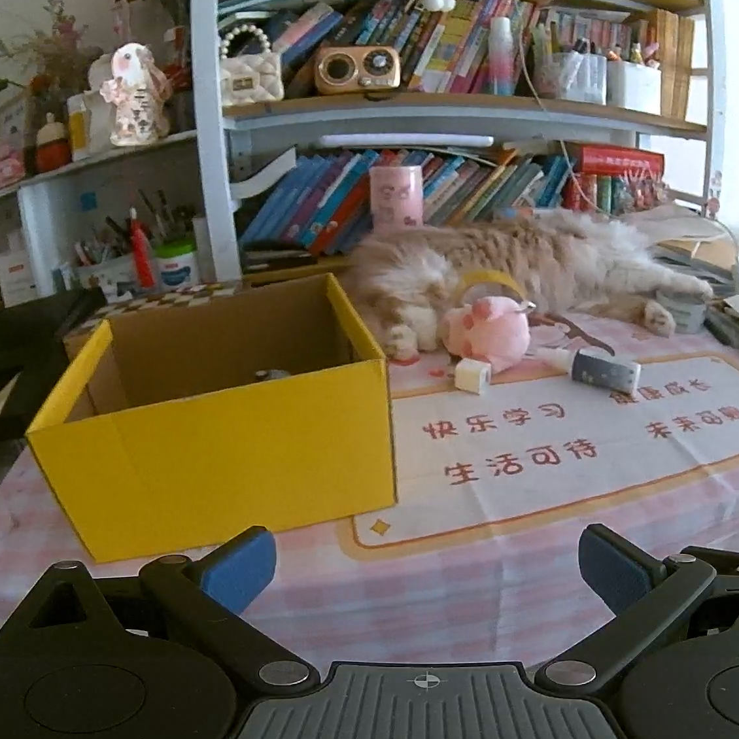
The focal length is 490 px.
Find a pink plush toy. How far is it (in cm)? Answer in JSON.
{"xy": [490, 334], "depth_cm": 50.0}
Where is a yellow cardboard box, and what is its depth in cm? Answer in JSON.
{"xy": [218, 458], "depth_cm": 27.9}
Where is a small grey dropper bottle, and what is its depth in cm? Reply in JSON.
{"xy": [604, 370], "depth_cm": 48.4}
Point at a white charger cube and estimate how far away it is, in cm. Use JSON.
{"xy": [471, 375], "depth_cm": 48.0}
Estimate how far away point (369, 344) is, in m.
0.31
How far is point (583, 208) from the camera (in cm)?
87.5
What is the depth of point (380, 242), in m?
0.65
